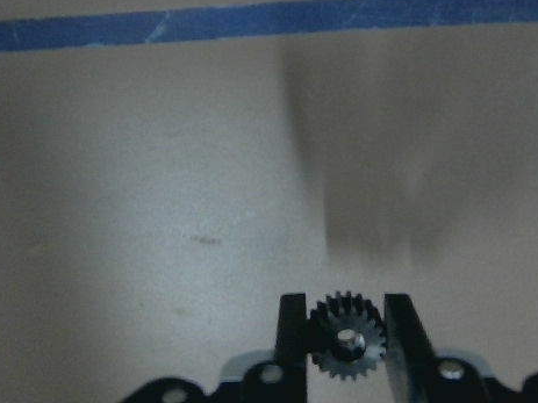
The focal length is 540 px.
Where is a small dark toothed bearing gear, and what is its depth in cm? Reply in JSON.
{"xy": [348, 337], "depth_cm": 15.4}
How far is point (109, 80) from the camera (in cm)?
17.7
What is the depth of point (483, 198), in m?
0.178
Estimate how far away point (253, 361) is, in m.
0.196
